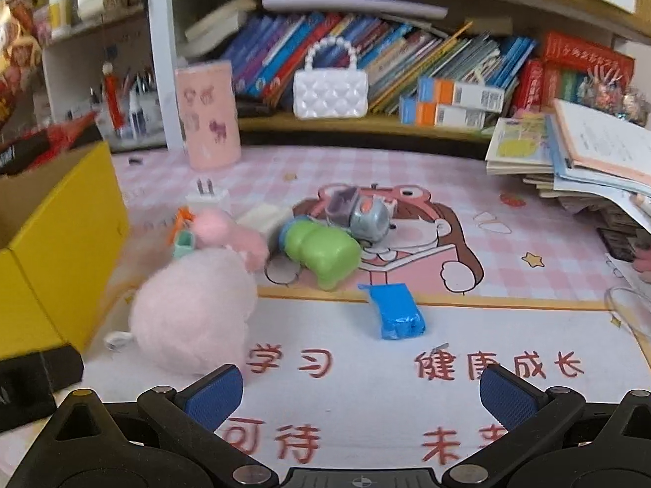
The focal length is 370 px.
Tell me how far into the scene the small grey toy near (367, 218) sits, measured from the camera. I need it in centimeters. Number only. 34.2
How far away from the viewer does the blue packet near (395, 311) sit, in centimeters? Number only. 27.3
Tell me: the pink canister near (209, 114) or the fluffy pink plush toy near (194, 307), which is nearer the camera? fluffy pink plush toy
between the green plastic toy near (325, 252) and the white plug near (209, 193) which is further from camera white plug
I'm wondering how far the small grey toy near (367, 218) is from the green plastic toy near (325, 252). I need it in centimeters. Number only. 6.2
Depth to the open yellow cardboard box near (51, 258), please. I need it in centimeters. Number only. 21.0
